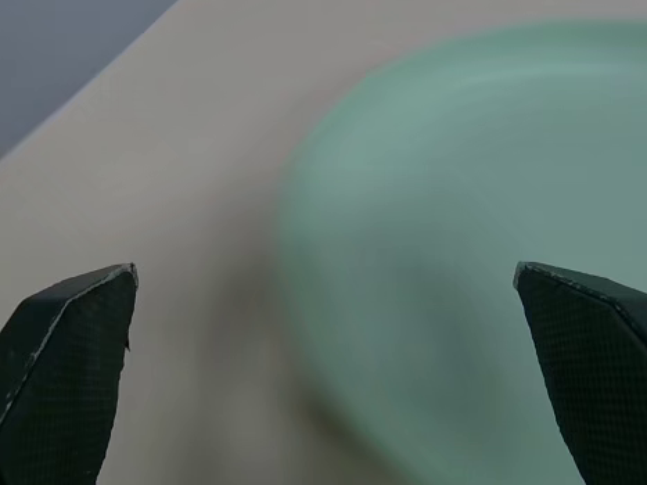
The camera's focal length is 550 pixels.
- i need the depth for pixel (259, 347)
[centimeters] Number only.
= 15.4
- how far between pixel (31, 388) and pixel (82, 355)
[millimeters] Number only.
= 15
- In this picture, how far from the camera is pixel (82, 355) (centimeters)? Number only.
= 7.5
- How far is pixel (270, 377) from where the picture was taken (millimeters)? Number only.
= 148
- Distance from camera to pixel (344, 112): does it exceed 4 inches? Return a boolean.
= true
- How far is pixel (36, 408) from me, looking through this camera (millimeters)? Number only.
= 61
